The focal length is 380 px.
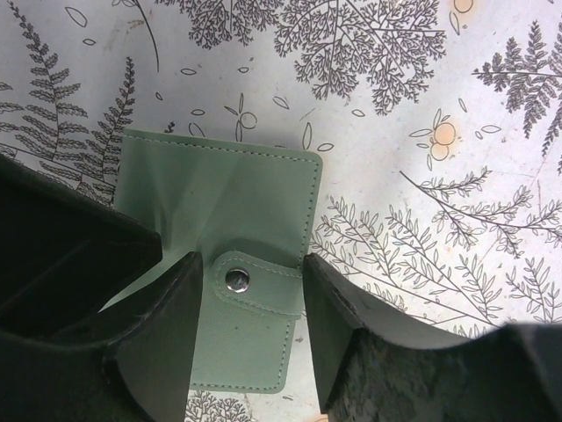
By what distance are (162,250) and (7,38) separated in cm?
9.5

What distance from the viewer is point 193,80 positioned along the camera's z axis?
146 mm

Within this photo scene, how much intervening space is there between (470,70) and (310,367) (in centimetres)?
15.1

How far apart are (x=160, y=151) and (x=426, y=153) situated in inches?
4.45

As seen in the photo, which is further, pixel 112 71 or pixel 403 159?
pixel 403 159

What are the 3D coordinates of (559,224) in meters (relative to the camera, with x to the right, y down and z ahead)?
(0.135, 0.007, 0.192)

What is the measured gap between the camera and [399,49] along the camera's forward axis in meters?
0.159

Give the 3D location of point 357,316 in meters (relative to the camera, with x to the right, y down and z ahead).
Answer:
(0.017, 0.023, 0.085)

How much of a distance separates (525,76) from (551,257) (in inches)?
3.49

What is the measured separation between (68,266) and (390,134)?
0.133 meters

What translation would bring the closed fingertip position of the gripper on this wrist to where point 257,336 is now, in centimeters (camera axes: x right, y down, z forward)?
(0.1, 3.2, 0.7)

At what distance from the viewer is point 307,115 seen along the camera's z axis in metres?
0.157

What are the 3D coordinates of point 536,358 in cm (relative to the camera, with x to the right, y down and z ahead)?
(2.1, 1.2, 3.3)

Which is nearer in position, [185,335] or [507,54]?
[185,335]

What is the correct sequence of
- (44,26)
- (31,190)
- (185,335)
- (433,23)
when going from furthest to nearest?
(433,23) → (44,26) → (185,335) → (31,190)

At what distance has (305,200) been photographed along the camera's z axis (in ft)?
0.484

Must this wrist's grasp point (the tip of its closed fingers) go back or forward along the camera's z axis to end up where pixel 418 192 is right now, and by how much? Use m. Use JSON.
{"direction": "forward", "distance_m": 0.025}

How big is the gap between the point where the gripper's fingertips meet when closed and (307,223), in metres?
0.026

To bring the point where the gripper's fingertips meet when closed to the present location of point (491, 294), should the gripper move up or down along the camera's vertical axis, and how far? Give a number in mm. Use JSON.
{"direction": "down", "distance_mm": 21}

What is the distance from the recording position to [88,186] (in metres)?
0.146

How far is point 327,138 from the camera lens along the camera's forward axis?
161 mm

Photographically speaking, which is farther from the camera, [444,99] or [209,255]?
[444,99]

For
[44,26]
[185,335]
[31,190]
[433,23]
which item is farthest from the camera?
[433,23]

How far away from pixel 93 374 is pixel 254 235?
9.8 centimetres

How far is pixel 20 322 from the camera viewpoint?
0.093m

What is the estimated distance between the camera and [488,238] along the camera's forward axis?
186mm

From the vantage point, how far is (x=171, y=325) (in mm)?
94
